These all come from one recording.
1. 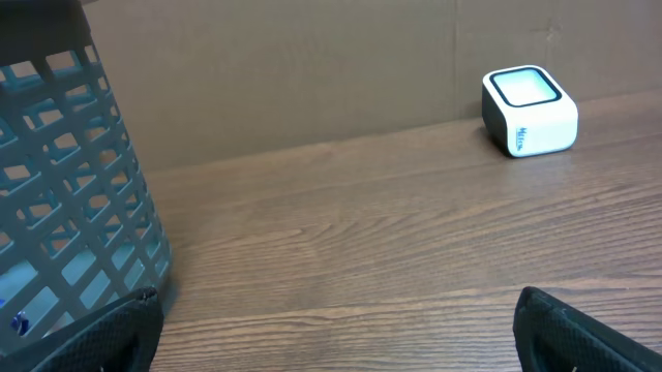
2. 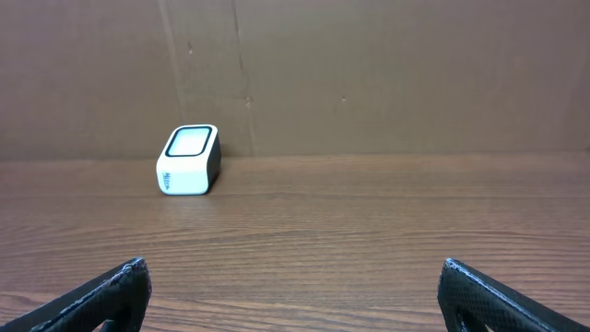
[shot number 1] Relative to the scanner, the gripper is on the left.
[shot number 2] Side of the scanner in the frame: left.
